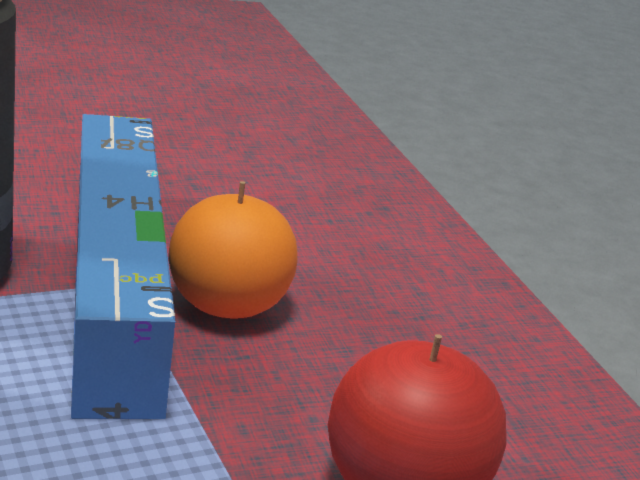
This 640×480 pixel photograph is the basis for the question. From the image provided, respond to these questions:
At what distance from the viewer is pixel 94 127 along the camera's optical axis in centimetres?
54.1

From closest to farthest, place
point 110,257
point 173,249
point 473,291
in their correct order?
point 110,257, point 173,249, point 473,291

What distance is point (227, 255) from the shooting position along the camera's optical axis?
1.491ft

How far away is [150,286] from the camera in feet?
1.34

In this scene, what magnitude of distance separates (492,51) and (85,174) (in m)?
3.79

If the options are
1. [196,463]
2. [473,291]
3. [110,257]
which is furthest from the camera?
[473,291]

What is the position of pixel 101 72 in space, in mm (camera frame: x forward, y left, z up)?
(755, 159, 122)

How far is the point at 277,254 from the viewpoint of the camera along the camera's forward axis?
0.46 meters

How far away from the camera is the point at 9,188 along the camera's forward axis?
1.521 ft

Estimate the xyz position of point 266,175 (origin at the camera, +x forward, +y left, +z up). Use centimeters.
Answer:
(63.8, 3.3, 4.0)

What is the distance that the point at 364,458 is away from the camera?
359 mm

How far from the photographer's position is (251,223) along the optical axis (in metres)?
0.46

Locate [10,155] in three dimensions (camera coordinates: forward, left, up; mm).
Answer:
(457, 136, 37)

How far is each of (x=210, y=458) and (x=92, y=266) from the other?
90mm

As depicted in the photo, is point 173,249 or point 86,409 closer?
point 86,409

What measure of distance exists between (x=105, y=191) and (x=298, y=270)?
0.11m

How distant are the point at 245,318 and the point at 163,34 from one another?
432 millimetres

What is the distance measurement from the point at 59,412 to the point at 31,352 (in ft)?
0.14

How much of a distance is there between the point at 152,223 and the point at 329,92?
360 millimetres

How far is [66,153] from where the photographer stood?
0.62 m

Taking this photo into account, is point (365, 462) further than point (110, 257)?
No

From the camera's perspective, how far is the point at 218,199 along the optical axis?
0.47m

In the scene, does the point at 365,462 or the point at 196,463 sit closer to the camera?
the point at 365,462
